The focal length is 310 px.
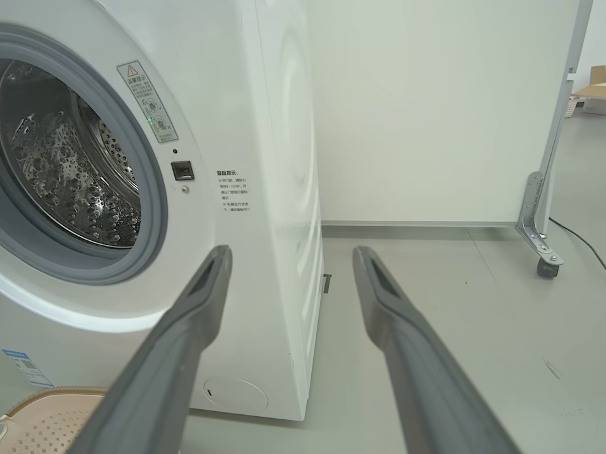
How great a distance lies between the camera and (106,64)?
0.281 metres

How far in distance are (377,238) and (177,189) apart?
2.609 feet

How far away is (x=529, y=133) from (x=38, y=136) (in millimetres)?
1073

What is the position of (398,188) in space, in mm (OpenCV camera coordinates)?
(266, -109, 911)

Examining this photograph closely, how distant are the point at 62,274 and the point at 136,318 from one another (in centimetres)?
12.2

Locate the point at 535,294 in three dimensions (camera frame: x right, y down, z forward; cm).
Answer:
(55.2, 16.0, 75.7)

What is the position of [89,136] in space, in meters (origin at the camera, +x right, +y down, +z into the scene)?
(-0.489, -0.209, 0.676)

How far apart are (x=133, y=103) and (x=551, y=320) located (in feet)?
2.843

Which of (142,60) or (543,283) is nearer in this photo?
(142,60)

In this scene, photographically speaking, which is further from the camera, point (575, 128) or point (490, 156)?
point (575, 128)

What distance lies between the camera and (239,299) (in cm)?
36.8

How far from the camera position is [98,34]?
269mm

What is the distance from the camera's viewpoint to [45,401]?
417 mm

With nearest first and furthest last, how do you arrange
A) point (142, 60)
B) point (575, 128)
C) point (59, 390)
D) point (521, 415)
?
point (142, 60) < point (59, 390) < point (521, 415) < point (575, 128)

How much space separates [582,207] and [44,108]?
5.121 feet

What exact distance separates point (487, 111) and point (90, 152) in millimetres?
943

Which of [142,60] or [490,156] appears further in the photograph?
[490,156]

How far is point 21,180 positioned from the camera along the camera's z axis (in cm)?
45.5

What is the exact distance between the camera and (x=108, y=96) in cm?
29.5

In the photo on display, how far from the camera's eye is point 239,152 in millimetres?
288

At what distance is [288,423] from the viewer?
20.10 inches

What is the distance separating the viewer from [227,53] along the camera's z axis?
25.8 centimetres

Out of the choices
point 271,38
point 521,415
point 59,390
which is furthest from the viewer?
point 521,415
